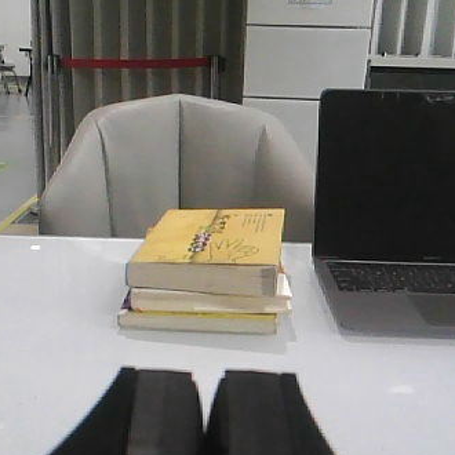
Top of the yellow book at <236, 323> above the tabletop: 0.6 inches
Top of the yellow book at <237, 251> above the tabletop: 2.7 inches
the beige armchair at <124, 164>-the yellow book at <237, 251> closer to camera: the yellow book
